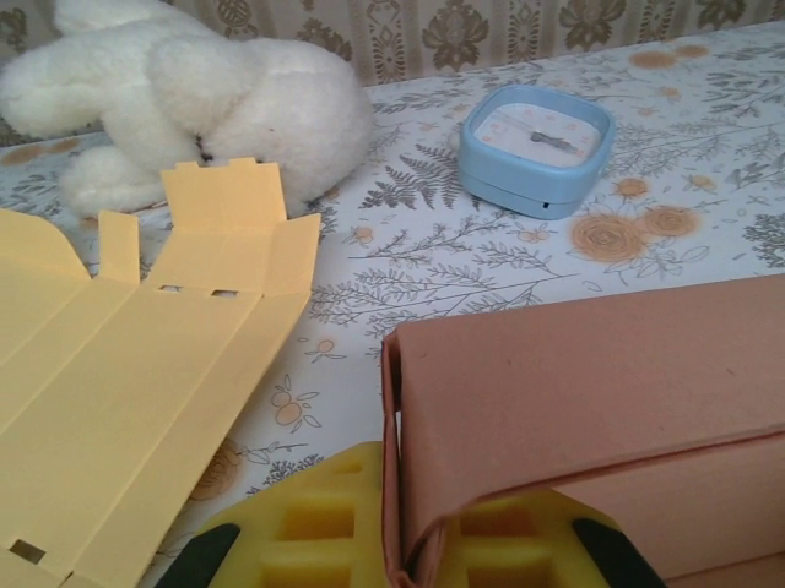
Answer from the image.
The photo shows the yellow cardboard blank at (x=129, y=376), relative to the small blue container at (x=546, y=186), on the left.
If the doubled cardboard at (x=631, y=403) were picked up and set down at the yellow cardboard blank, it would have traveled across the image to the left.
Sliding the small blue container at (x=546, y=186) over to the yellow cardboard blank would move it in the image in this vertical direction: down.
